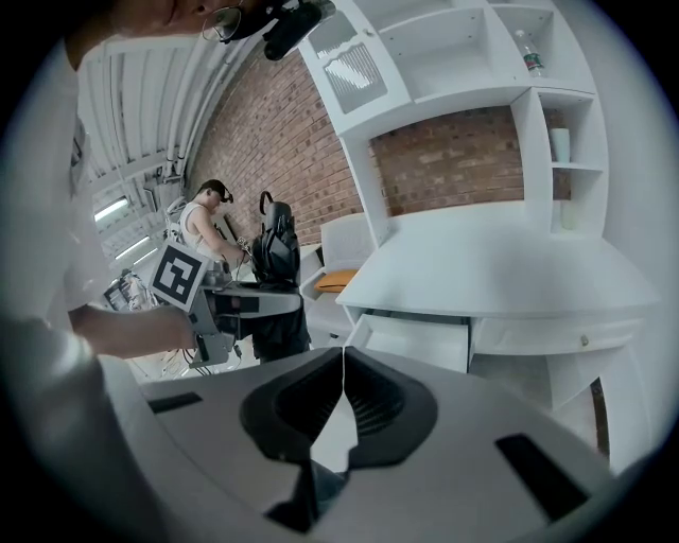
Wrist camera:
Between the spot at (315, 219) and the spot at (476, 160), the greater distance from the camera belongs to the spot at (315, 219).
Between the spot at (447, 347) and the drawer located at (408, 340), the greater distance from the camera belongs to the drawer located at (408, 340).
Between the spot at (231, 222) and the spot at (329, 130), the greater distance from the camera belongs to the spot at (231, 222).
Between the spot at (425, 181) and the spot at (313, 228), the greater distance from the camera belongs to the spot at (313, 228).
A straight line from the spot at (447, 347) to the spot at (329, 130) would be 1.199 meters long.
